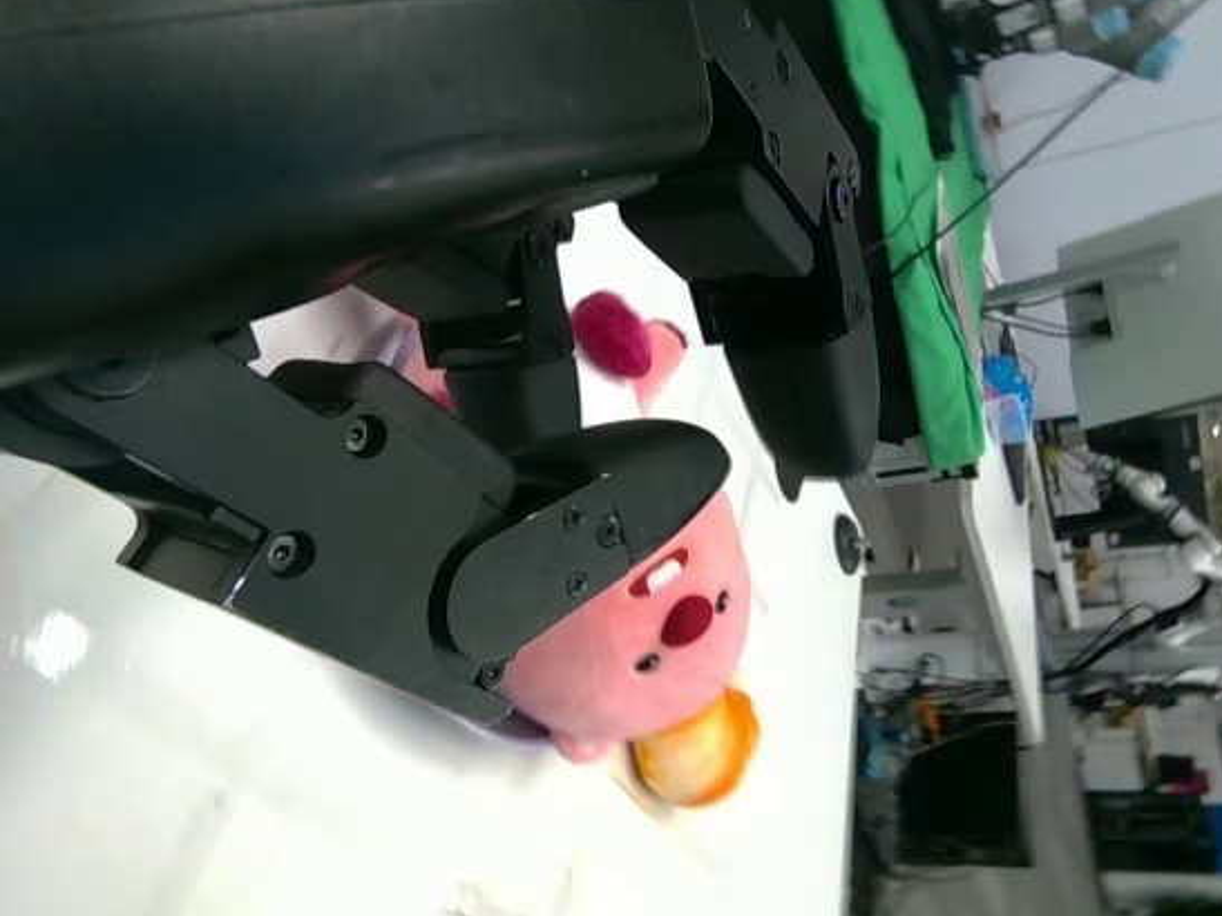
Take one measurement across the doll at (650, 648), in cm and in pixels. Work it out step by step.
Real span ≈ 9.7 cm
Edge pixels: (549, 729), (747, 572)
Span in pixels = √((747 − 549)² + (729 − 572)²) = 253 px
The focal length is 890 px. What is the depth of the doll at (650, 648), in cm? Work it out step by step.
Distance from the camera = focal length × real span / span in pixels = 890 × 9.7 / 253 = 34.1 cm
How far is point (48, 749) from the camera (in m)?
0.221
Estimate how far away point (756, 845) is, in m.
0.576
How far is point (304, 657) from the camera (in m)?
0.293
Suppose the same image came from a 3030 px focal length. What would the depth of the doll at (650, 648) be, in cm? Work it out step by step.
Distance from the camera = focal length × real span / span in pixels = 3030 × 9.7 / 253 = 116.2 cm
